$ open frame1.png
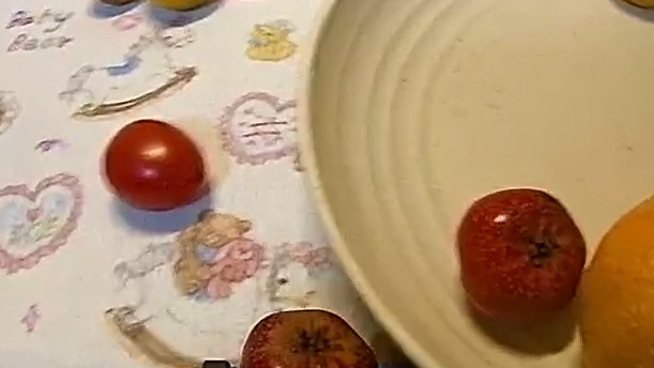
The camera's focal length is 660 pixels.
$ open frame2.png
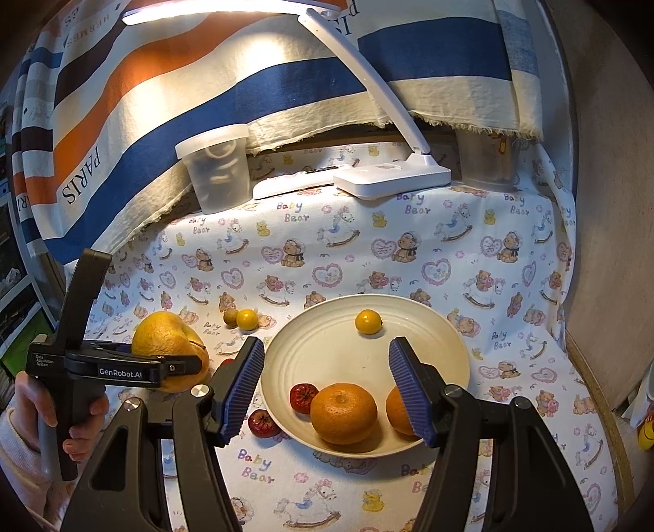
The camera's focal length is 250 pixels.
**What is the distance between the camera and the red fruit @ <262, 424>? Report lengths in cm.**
17.3

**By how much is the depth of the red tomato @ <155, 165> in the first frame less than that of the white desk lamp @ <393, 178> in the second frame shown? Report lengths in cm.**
7.5

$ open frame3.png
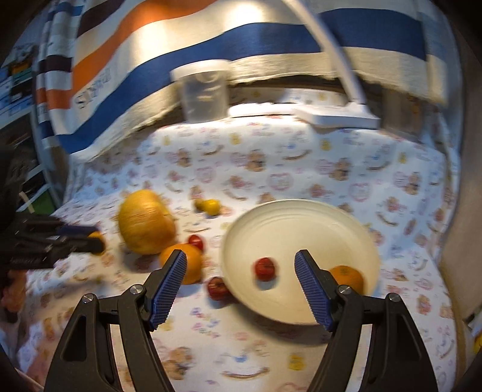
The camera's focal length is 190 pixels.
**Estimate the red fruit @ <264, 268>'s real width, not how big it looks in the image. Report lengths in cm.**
2.2

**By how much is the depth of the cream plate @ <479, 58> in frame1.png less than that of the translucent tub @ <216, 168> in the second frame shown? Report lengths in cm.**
9.4

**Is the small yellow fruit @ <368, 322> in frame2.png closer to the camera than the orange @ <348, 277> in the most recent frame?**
No

